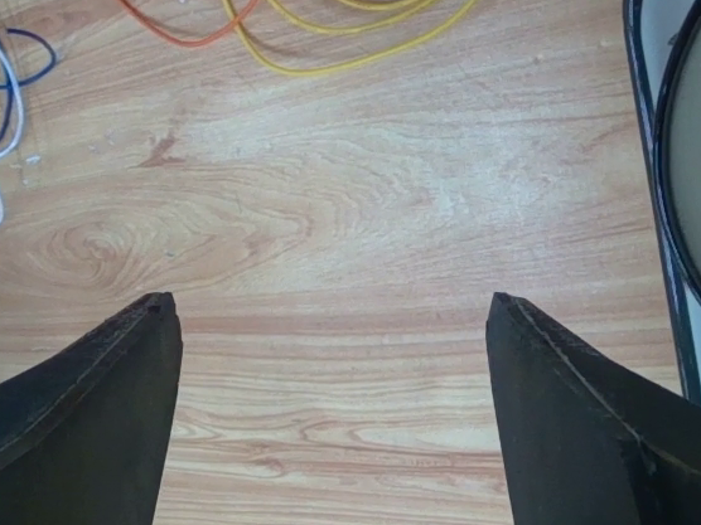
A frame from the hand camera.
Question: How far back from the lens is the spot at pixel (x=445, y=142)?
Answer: roughly 26.8 cm

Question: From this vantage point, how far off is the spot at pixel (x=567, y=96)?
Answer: roughly 24.5 cm

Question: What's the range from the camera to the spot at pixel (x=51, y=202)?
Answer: roughly 36.3 cm

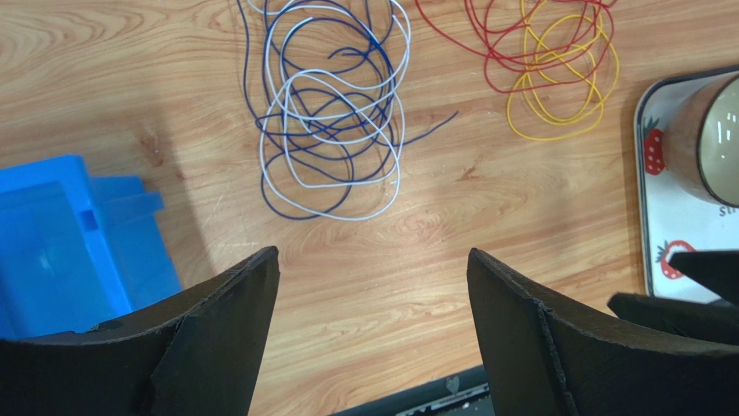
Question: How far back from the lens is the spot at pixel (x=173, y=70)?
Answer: roughly 30.2 cm

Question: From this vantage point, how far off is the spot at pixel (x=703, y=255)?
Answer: roughly 25.9 cm

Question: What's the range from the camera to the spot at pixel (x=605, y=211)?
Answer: roughly 40.8 cm

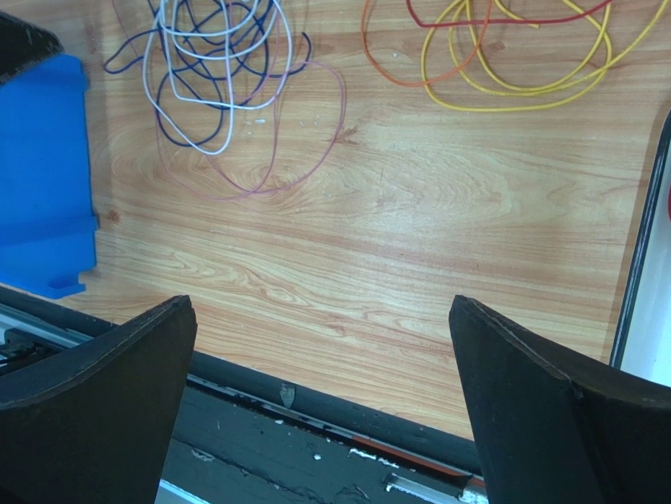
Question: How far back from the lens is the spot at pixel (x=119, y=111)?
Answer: roughly 42.8 cm

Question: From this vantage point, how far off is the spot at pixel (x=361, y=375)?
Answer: roughly 36.1 cm

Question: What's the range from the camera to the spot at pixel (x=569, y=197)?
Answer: roughly 27.6 cm

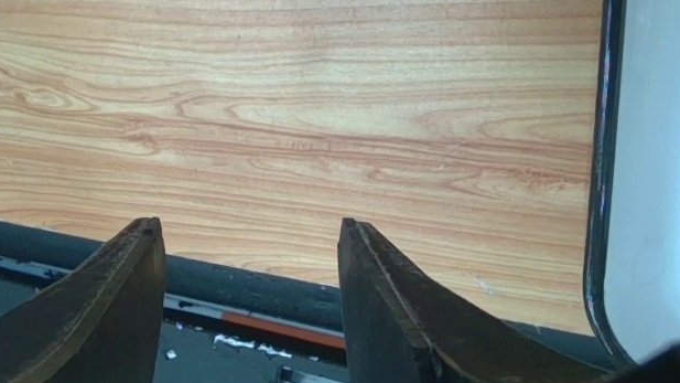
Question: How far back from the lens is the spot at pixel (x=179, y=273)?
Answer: roughly 34.5 cm

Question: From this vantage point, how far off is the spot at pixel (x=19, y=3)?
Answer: roughly 29.4 cm

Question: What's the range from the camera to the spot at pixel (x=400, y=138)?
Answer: roughly 25.3 cm

